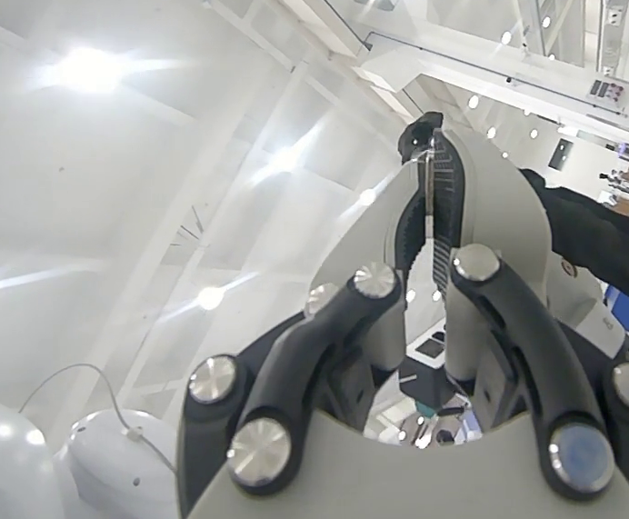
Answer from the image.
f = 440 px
Between the spot at pixel x=516, y=298 and the spot at pixel x=82, y=515, the one lying at greater depth is the spot at pixel x=82, y=515.
When the spot at pixel x=36, y=489 and the spot at pixel x=491, y=291 are compared by camera distance, the farther is the spot at pixel x=36, y=489.
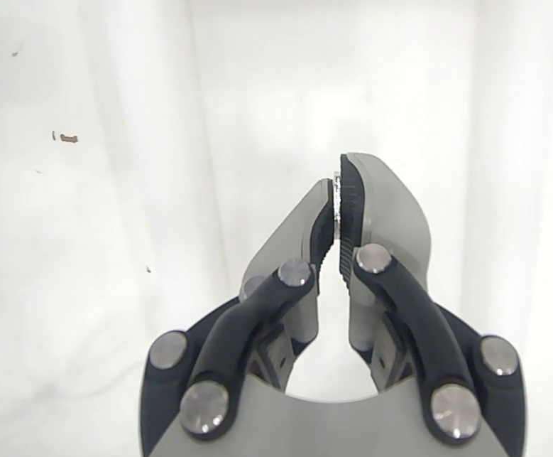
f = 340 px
Between the spot at pixel x=49, y=102 and the spot at pixel x=541, y=24, the one lying at greater depth is the spot at pixel x=49, y=102.
When the spot at pixel x=117, y=194 and the spot at pixel x=244, y=92 are compared by camera distance, the farther is the spot at pixel x=117, y=194.
